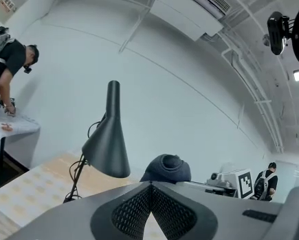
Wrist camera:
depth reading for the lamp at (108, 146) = 23 cm.
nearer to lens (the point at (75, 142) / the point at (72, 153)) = The point at (72, 153).
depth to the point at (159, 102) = 138 cm.
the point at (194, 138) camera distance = 152 cm.
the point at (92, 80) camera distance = 116 cm.
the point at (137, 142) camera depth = 125 cm.
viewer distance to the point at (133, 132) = 125 cm.
